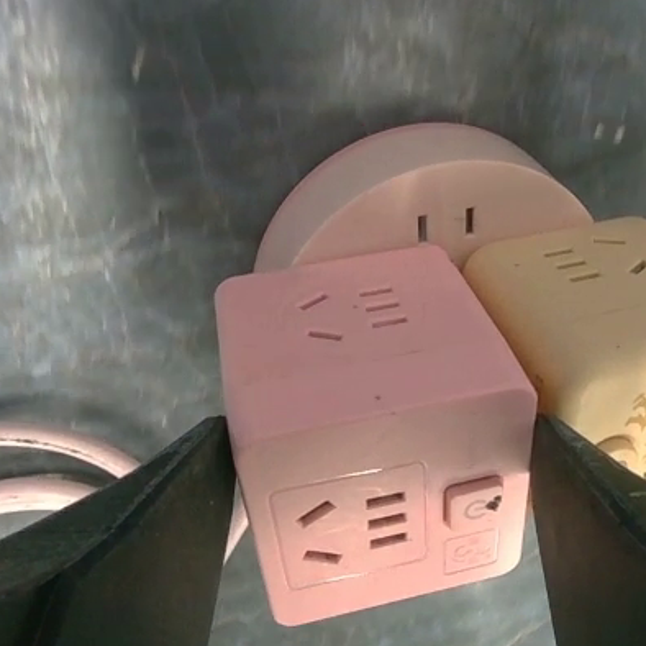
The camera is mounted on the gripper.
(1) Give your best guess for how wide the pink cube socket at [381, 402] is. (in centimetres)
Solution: 5.6 cm.
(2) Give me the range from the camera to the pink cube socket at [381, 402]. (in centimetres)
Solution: 12.8 cm.
